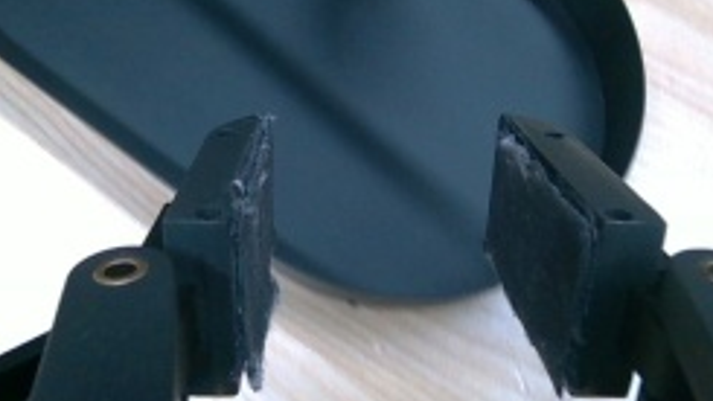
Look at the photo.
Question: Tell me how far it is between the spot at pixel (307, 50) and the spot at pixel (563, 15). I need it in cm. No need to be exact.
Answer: About 10 centimeters.

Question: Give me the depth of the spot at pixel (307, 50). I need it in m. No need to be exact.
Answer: About 0.23 meters.

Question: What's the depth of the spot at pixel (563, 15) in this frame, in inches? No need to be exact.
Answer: About 9 inches.

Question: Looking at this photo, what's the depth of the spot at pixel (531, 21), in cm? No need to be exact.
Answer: About 24 centimeters.

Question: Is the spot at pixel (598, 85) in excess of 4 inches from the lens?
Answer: Yes.

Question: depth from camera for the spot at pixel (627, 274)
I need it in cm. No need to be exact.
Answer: About 8 centimeters.

